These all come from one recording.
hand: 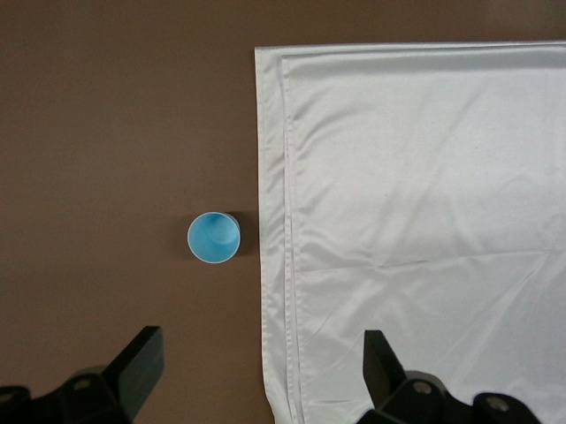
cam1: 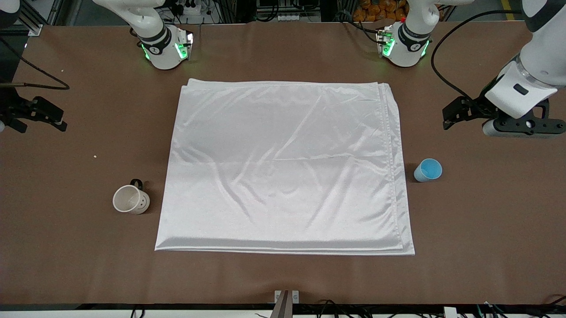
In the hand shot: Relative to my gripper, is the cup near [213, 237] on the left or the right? Left.
